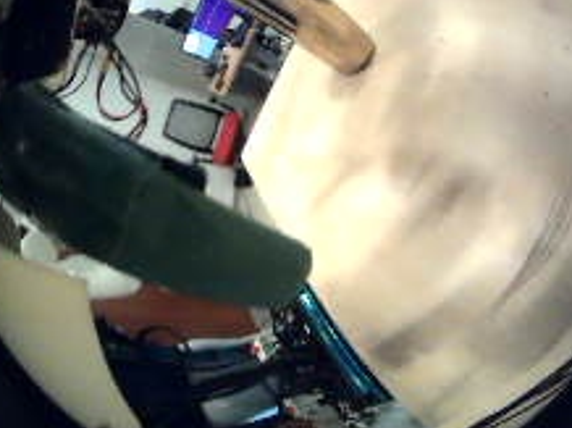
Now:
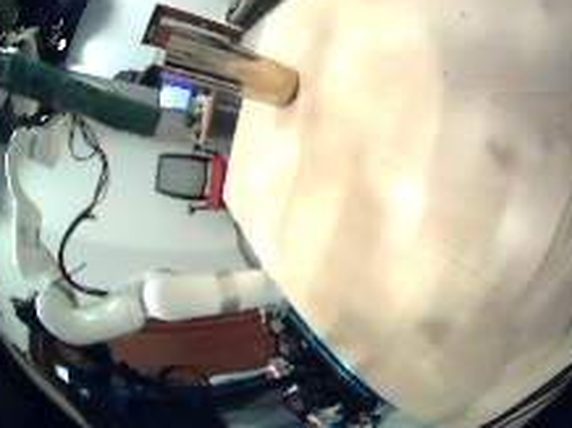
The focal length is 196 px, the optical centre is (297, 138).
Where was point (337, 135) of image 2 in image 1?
[416, 121]
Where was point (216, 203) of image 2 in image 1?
[222, 160]
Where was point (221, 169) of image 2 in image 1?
[236, 127]
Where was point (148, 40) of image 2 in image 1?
out of view
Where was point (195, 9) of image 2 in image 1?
out of view
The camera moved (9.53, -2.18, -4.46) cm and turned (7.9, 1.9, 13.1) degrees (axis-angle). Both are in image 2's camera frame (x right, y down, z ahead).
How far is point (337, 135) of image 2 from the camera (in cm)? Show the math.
Match in image 1: (416, 121)
Lens distortion: too large to triangulate
Depth by eye ≈ 31.4 cm
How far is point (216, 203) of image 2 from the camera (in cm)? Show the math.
Match in image 1: (222, 160)
Lens distortion: too large to triangulate
Depth by eye ≈ 164.3 cm
